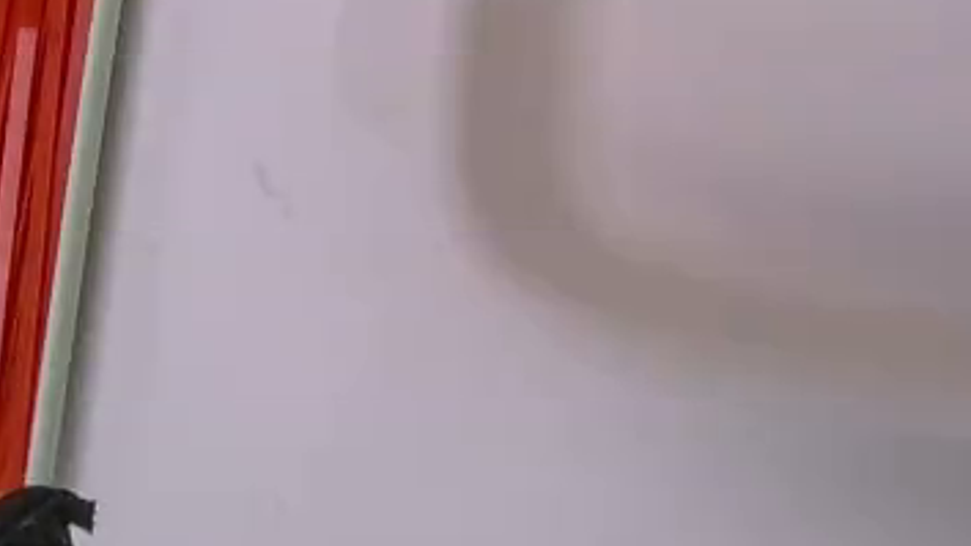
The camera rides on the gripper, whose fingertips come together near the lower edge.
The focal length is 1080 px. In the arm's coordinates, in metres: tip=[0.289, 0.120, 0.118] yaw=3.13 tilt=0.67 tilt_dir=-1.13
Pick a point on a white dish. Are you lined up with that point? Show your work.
White dish: pixel (944, 28)
Spot straight below the gripper: (825, 402)
Offset right in the picture ≈ 0.028 m
Offset up in the picture ≈ 0.080 m
Picture right, in the arm's axes = (cos(yaw), sin(yaw)) = (cos(3.13), sin(3.13)) = (-1.000, 0.012)
Picture up, in the arm's axes = (-sin(yaw), cos(yaw)) = (-0.012, -1.000)
Move = offset right × picture right + offset up × picture up = 0.028 × (-1.000, 0.012) + 0.080 × (-0.012, -1.000) = (-0.029, -0.080) m
New position = tip + move = (0.289, 0.120) + (-0.029, -0.080) = (0.260, 0.040) m
Distance to move = √((-0.029)² + (-0.080)²) = 0.085 m
Lined up (within 0.02 m)? 0.085 ≥ 0.02, so no
